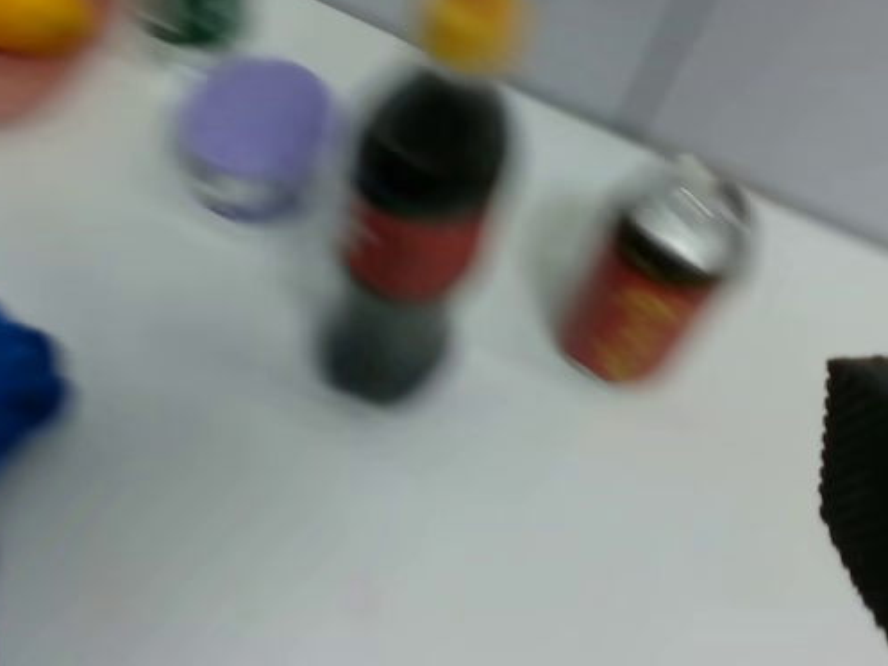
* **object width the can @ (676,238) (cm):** 5.2
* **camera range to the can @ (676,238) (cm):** 44.9
